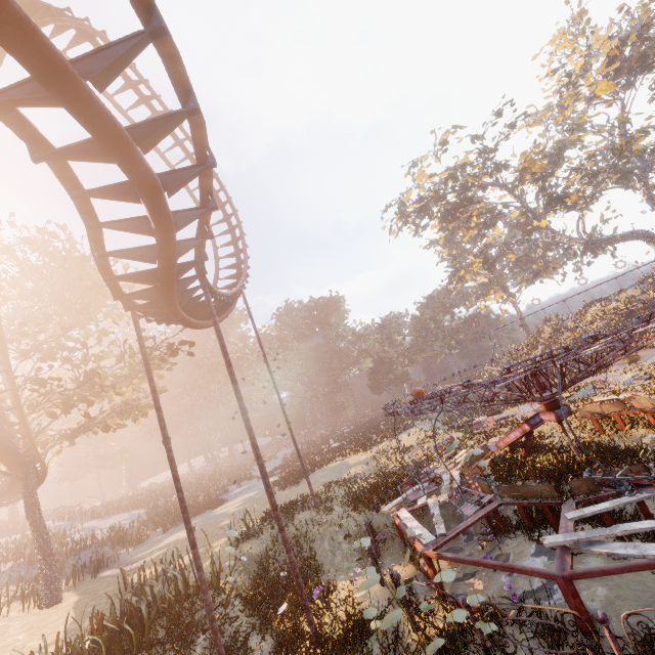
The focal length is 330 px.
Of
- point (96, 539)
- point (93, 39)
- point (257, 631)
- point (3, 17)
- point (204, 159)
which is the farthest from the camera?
point (96, 539)

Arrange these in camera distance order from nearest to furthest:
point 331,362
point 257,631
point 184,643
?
point 184,643
point 257,631
point 331,362

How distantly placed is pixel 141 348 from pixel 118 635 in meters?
7.84

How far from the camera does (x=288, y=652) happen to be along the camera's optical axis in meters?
7.94

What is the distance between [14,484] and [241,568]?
18.6 meters

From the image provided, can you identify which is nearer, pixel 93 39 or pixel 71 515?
pixel 93 39

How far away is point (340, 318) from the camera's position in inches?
2741

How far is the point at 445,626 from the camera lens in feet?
22.6

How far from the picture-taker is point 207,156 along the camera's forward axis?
5.82 meters

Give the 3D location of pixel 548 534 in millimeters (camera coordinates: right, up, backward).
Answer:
(5327, -5006, -7910)

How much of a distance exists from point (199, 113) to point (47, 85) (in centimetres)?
191

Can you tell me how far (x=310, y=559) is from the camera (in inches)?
478

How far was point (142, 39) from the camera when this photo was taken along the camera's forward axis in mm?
3586

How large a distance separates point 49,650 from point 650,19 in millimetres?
61691

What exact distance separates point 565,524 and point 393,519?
5.19 meters

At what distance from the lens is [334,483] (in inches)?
763

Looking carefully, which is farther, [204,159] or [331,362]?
[331,362]

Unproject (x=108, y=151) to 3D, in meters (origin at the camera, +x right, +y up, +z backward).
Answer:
(-2.66, 2.14, -3.99)

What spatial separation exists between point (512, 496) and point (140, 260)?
34.7 ft

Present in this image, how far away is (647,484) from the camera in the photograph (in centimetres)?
559

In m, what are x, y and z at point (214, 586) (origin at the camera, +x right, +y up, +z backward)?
(-3.47, -7.97, -10.06)

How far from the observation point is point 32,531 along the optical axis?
15953mm
